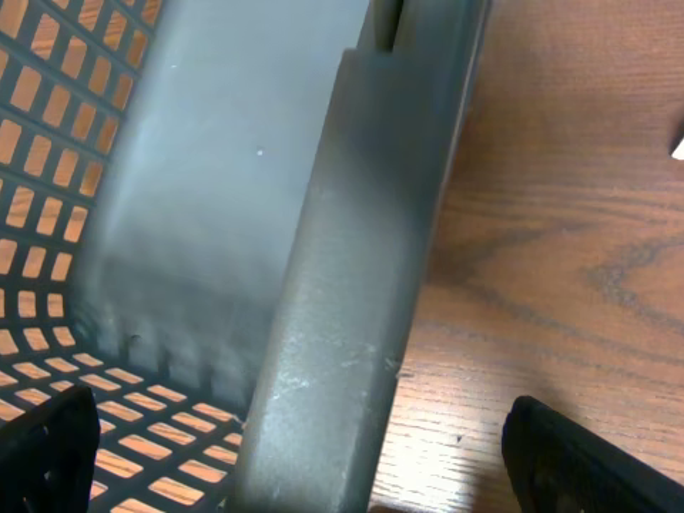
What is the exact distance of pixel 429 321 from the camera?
31.4 centimetres

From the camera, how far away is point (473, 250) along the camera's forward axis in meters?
0.314

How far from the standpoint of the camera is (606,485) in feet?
0.221

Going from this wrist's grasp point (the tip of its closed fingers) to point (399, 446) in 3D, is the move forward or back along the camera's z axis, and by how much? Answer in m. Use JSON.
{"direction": "forward", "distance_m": 0.210}

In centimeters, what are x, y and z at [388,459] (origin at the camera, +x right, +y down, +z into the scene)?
(3.0, 13.3, 30.5)

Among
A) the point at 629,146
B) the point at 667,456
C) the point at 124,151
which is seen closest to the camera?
the point at 667,456

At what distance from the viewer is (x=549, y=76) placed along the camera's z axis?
0.321 meters

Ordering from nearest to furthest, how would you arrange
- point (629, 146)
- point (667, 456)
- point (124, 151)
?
point (667, 456) → point (629, 146) → point (124, 151)

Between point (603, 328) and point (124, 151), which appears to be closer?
point (603, 328)

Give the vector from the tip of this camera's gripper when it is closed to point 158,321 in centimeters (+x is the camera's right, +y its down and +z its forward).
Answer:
(-12.2, 1.2, 22.6)

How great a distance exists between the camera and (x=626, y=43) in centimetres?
31.1

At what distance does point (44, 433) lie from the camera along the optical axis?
7.2 cm

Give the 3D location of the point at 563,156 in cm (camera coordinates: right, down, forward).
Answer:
(14.2, -6.5, 30.9)

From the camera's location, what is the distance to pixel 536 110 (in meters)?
0.319

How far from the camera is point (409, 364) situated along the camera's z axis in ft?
1.026

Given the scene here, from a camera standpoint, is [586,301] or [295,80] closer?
[586,301]

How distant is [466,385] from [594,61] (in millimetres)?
227

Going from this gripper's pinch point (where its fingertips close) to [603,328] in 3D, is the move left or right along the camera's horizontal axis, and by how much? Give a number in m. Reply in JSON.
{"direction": "right", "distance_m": 0.163}

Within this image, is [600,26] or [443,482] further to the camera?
[600,26]

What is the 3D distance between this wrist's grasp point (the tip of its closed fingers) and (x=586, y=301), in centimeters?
25.0

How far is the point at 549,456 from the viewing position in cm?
8.1

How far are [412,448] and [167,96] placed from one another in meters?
0.309

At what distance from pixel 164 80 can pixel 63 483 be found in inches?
13.18

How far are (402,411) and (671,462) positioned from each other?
14.7 centimetres

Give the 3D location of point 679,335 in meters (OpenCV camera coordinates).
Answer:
(0.190, 0.045, 0.275)

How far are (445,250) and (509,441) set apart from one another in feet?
0.748

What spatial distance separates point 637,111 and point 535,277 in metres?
0.121
